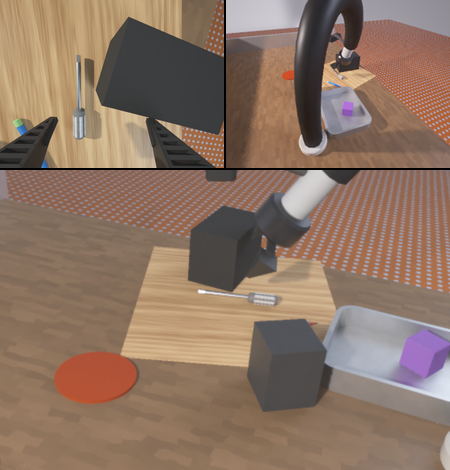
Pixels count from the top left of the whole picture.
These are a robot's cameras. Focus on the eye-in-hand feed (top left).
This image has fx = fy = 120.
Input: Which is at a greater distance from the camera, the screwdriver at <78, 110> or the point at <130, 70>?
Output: The screwdriver at <78, 110> is deeper.
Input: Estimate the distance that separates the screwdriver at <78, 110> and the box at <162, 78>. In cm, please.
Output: Roughly 11.9 cm in a straight line.
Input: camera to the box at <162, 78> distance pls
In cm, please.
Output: Looks like 11.2 cm.
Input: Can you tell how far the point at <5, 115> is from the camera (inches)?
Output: About 6.7 in.
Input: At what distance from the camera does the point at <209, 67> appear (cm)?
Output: I'd say 12.1 cm.
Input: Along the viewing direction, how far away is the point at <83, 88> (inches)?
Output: It's roughly 7.3 in from the lens.
